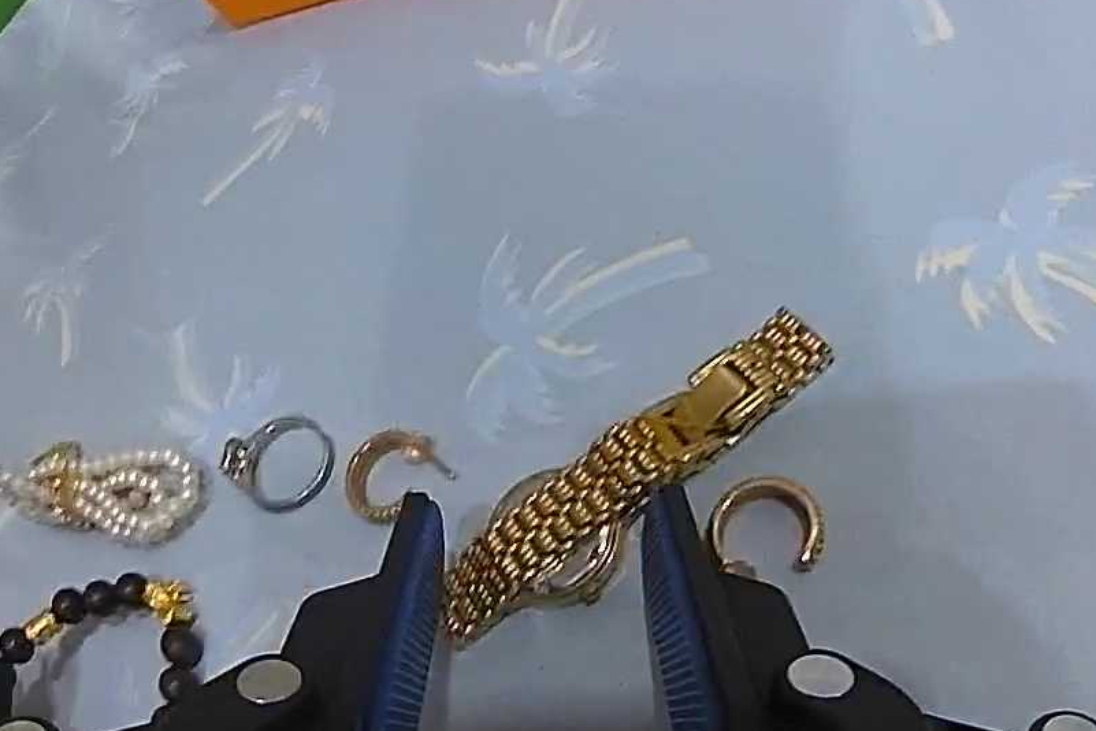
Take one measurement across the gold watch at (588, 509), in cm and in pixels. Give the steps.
Real size ≈ 7.6 cm
Endpoints: (457, 641), (788, 310)
Apparent size = √((788 - 457)² + (641 - 310)²) = 468 px
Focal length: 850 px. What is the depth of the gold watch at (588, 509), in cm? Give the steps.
Distance from the camera = focal length · real size / apparent size = 850 · 7.6 / 468 = 13.8 cm
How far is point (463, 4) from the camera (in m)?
0.24
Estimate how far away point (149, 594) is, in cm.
15.2
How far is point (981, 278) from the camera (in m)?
0.13
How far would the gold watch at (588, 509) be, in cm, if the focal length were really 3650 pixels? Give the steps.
Distance from the camera = focal length · real size / apparent size = 3650 · 7.6 / 468 = 59.3 cm
